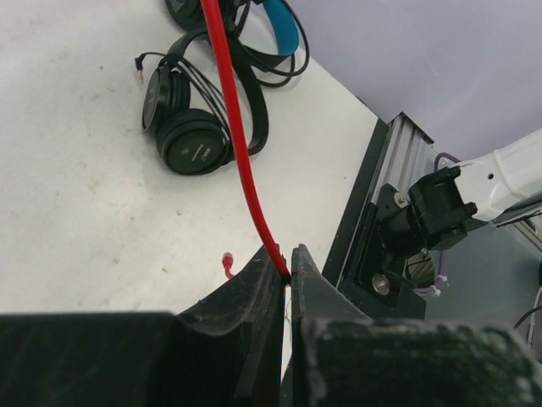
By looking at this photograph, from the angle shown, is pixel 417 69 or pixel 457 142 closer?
pixel 417 69

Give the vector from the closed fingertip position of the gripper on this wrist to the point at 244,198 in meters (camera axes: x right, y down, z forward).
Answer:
(-0.037, -0.024, 0.284)

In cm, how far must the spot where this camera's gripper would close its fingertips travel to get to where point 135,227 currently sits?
24.6

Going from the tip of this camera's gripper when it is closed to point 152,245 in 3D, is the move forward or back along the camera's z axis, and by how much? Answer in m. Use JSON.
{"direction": "forward", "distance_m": 0.208}

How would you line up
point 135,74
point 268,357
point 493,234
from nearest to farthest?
point 268,357, point 135,74, point 493,234

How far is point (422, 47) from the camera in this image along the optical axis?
0.617m

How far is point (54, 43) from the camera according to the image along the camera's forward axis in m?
0.400

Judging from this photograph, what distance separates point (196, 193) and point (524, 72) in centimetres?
56.9

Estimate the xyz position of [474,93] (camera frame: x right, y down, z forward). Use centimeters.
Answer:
(36.7, -19.7, 63.1)

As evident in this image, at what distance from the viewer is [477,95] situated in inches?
24.87

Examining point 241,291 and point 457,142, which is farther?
point 457,142

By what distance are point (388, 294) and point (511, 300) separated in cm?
32.2

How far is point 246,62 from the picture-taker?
468 mm

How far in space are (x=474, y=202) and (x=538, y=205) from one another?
0.240 metres

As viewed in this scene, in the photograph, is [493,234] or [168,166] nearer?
[168,166]

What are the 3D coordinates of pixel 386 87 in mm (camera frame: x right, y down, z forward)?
(223, -222, 689)

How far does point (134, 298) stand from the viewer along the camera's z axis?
32.7 cm

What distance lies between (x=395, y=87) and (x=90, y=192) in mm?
564

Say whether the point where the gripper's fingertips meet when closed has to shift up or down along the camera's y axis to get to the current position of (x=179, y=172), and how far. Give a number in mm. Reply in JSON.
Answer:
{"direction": "up", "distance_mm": 51}

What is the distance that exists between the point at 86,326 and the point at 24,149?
1.206ft

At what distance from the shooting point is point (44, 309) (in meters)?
0.293

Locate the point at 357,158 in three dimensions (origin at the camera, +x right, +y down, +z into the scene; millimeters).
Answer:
(141, -73, 582)

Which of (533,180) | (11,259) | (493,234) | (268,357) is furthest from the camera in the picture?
(493,234)

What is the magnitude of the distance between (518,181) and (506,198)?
23mm

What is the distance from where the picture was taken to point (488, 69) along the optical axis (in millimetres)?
594

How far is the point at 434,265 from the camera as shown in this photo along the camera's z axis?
54.8 cm

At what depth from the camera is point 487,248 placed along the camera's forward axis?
2.166 feet
